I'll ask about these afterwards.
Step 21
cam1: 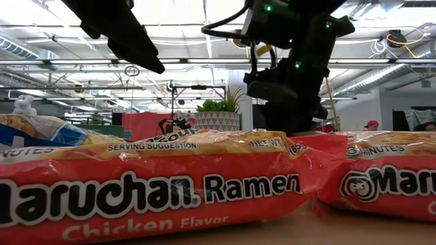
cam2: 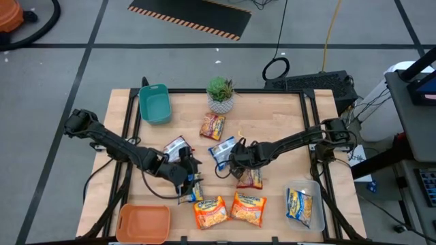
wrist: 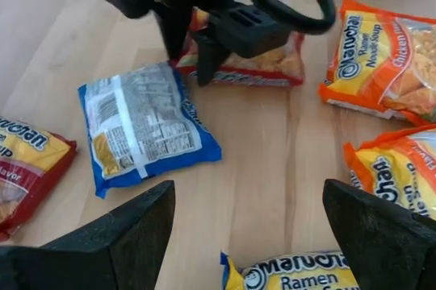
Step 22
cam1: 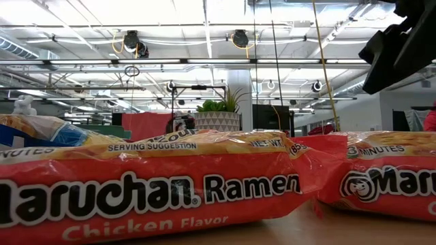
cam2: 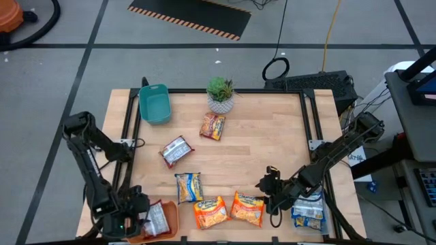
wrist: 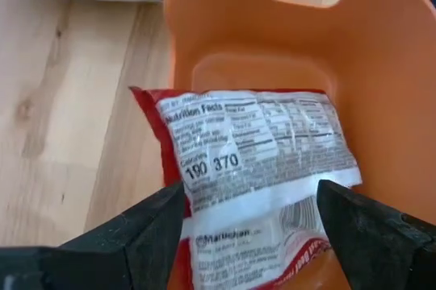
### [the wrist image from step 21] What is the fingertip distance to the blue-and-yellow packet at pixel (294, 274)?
10.2 centimetres

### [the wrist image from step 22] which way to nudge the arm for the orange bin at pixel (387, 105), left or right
right

